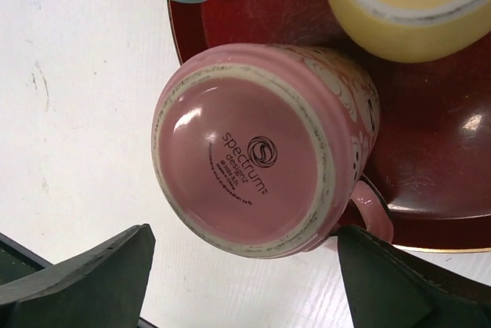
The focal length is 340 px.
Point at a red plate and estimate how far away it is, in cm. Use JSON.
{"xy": [473, 168], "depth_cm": 19.3}
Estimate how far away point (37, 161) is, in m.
0.37
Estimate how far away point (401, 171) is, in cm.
21.1
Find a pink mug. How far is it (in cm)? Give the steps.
Location: (279, 186)
Opposite edges: (256, 44), (279, 256)
Apparent span = √((279 - 256)² + (256 - 44)²) = 213 px
Actual span ≈ 7.3 cm
Depth = focal length · actual span / apparent span = 340 · 7.3 / 213 = 11.7 cm
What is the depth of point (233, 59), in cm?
10.7
